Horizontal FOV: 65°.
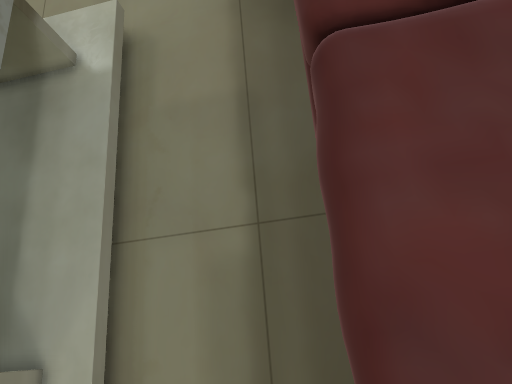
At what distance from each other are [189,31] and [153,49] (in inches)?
4.24

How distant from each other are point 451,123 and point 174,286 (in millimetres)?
643

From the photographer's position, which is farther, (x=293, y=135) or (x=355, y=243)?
(x=293, y=135)

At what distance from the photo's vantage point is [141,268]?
87.0cm

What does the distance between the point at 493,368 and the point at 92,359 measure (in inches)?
25.97

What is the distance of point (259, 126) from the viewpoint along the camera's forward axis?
3.044 ft

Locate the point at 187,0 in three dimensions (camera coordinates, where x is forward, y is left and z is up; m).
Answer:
(1.119, 0.189, 0.530)

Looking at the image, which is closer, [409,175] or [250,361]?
[409,175]

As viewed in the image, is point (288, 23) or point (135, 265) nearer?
point (135, 265)

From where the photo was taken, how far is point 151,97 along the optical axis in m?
1.028

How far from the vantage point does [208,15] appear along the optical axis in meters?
1.082

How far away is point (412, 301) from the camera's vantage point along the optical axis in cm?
31.8

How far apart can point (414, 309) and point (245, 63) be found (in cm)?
81.0

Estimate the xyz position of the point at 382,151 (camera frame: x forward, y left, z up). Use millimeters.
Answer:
(367, -115, 37)

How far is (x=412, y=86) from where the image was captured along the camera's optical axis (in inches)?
15.10

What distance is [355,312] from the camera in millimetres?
343

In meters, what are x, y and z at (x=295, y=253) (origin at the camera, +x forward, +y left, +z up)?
(0.807, -0.079, -0.123)

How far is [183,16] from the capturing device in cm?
110.2

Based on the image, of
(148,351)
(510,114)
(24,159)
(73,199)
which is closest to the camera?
(510,114)

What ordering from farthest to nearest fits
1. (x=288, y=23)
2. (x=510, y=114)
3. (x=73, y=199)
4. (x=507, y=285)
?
(x=288, y=23), (x=73, y=199), (x=510, y=114), (x=507, y=285)

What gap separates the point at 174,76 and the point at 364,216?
80.8 centimetres

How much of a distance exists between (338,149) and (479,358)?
0.676ft

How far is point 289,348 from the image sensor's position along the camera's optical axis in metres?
0.748
